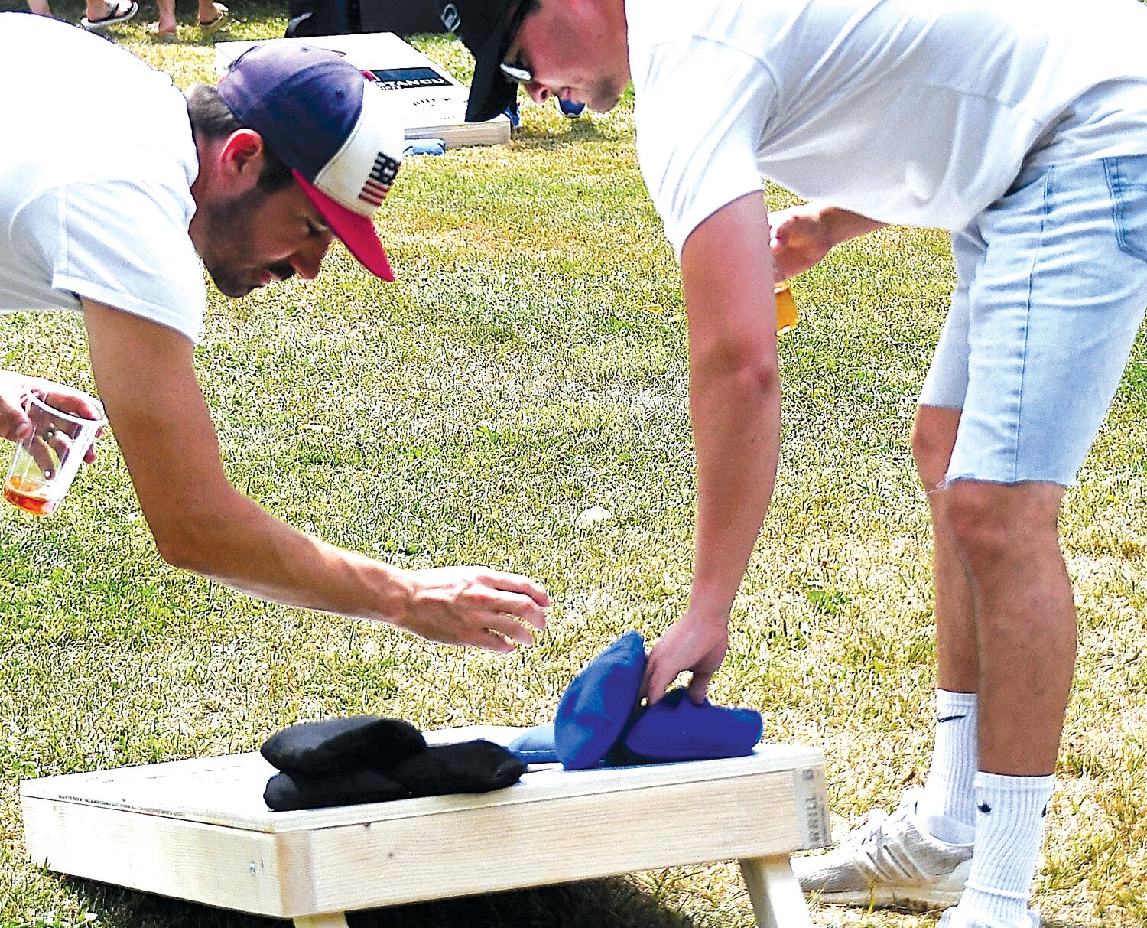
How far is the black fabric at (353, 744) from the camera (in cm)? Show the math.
Edge pixels: (260, 752), (423, 737)
Real span ≈ 26.3 cm
Span in pixels = √((423 - 260)² + (752 - 737)²) = 164 px
Focal length ≈ 2810 px
Distance = focal length · real span / span in pixels = 2810 · 26.3 / 164 = 450.6 cm
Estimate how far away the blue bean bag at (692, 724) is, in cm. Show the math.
Edge pixels: (623, 735), (761, 735)
Real span ≈ 23.4 cm
Span in pixels = 761 - 623 = 138 px
Distance = focal length · real span / span in pixels = 2810 · 23.4 / 138 = 476.5 cm
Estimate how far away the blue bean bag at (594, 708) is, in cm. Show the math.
Edge pixels: (638, 633), (563, 766)
Real span ≈ 25.6 cm
Span in pixels = √((638 - 563)² + (766 - 633)²) = 153 px
Distance = focal length · real span / span in pixels = 2810 · 25.6 / 153 = 470.2 cm
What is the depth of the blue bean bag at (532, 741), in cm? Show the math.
Edge pixels: (507, 744), (555, 744)
Real span ≈ 9.1 cm
Span in pixels = 555 - 507 = 48 px
Distance = focal length · real span / span in pixels = 2810 · 9.1 / 48 = 532.7 cm
